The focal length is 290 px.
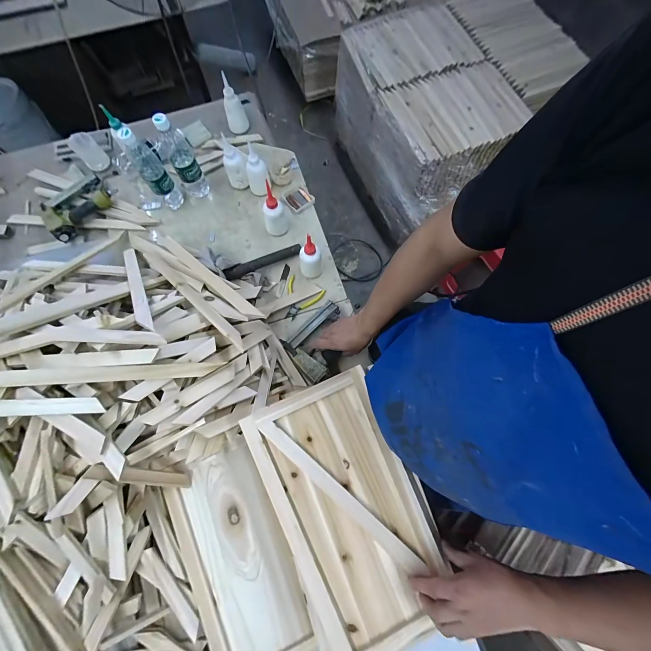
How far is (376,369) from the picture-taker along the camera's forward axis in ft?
1.764

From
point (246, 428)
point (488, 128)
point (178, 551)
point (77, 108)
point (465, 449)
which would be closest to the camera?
point (465, 449)

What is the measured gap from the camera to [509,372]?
25.0cm

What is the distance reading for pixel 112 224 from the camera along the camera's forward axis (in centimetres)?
83.0

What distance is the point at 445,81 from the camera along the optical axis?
1157 millimetres

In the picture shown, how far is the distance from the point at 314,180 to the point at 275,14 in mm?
1019

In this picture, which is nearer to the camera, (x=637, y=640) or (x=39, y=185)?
(x=637, y=640)

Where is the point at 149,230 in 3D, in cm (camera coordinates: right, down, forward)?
(-50.9, -27.6, 83.1)

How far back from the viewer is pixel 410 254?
1.472ft

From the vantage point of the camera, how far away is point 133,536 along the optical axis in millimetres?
597

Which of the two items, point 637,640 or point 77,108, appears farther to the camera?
point 77,108

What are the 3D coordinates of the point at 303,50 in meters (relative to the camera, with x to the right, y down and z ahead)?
(-0.118, -1.505, 1.572)

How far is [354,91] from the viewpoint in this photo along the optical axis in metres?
1.310

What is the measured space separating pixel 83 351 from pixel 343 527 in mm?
563

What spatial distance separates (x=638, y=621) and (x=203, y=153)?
129.3cm

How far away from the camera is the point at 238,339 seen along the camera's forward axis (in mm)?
592

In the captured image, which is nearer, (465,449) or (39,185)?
(465,449)

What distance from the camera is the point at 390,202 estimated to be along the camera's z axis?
135.2 centimetres

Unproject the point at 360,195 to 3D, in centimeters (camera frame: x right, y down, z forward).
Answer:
(20.6, -77.1, 169.7)

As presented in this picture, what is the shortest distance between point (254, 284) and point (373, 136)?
0.953 m

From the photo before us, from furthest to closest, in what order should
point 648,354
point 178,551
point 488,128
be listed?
1. point 488,128
2. point 178,551
3. point 648,354

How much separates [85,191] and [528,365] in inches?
44.42

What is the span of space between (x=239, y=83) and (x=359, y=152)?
3.895ft
